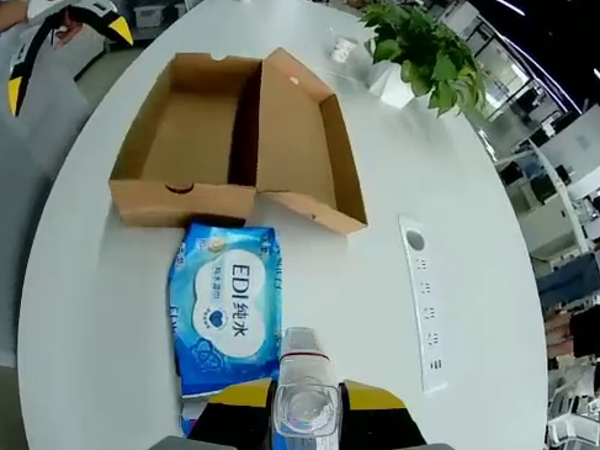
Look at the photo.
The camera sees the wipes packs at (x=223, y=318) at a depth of 23.3 centimeters.
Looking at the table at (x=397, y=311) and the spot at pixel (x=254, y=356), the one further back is the table at (x=397, y=311).
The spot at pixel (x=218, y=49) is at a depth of 52.5 centimeters.
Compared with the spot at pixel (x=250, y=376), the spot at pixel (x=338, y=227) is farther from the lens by 11.7 centimeters.
